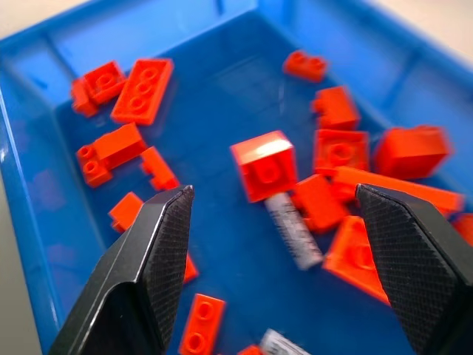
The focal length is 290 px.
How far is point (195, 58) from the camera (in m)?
0.24
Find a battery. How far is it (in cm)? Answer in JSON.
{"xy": [304, 251], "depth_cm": 15.1}
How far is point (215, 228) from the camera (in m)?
0.17
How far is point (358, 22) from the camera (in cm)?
18.3
